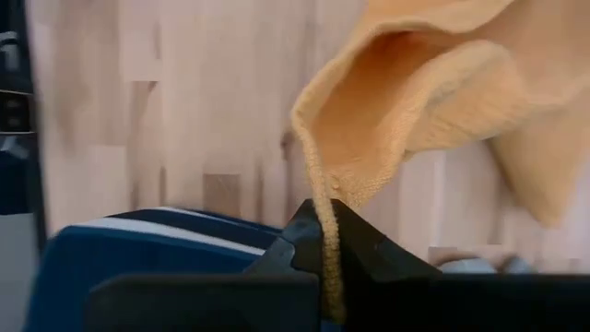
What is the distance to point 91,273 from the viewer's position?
23.2 cm

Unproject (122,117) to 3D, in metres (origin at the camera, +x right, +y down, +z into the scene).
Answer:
(-0.195, -0.056, 0.336)

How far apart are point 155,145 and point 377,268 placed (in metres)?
0.332

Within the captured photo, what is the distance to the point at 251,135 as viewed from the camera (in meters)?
0.337

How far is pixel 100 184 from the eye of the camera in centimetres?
34.6

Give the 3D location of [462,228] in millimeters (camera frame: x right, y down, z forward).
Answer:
(195, 71, 347)

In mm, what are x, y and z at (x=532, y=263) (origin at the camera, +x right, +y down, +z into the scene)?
(281, 114, 351)

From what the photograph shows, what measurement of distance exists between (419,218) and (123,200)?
0.345 m

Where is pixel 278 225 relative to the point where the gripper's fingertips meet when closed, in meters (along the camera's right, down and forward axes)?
(-0.029, 0.050, 0.240)

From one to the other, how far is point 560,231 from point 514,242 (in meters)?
0.052

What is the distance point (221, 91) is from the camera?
0.330 m

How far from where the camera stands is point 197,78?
1.078ft

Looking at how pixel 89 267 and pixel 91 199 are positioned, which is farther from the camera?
pixel 91 199

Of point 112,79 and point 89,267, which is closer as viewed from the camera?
point 89,267

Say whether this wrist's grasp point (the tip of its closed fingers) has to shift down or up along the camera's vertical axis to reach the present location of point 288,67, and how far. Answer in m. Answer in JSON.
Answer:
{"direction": "up", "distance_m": 0.126}

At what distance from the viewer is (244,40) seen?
322 mm

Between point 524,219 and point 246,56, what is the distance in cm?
36.7

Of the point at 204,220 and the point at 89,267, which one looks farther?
the point at 204,220

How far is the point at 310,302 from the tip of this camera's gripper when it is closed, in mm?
75

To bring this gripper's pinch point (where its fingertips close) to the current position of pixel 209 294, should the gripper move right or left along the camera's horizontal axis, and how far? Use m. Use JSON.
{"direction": "left", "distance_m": 0.020}

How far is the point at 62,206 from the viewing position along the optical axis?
350 millimetres

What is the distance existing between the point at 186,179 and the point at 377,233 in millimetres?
304

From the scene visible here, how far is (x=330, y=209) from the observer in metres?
0.094

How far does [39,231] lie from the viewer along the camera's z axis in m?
0.354

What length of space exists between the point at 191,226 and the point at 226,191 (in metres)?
0.081
